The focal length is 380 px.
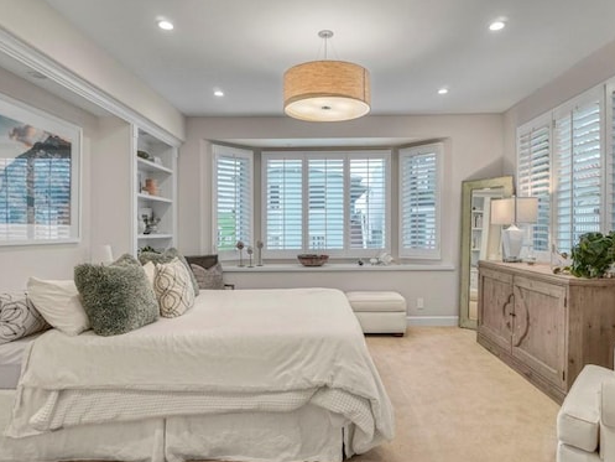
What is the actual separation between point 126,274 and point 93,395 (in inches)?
25.9

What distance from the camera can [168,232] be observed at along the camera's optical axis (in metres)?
4.97

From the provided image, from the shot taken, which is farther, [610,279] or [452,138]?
[452,138]

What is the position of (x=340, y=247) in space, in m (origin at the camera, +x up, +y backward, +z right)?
(-0.23, -5.55, 0.49)

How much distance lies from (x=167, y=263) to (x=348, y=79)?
188 centimetres

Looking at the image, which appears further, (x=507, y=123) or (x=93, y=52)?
(x=507, y=123)

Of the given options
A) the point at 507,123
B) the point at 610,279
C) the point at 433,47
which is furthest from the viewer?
the point at 507,123

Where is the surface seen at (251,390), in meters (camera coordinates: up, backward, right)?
(-0.85, -2.06, -0.29)

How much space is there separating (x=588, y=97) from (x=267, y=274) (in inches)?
153

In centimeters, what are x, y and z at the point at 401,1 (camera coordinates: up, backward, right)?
(147, -244, 61)

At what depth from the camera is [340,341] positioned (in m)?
2.09

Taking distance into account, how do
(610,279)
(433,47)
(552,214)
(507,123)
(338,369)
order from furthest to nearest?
(507,123) → (552,214) → (433,47) → (610,279) → (338,369)

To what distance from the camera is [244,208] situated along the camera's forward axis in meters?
5.50

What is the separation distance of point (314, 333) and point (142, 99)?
306 cm

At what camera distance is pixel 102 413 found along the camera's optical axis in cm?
209

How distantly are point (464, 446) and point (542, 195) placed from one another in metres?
2.76

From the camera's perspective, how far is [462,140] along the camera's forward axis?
486 centimetres

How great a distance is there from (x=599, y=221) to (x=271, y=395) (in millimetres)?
2872

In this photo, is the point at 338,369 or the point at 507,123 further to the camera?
the point at 507,123

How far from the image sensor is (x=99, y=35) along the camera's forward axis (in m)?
3.00

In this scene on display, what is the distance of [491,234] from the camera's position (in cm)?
456

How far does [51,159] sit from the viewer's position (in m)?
3.21

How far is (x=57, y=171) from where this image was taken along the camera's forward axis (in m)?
3.28
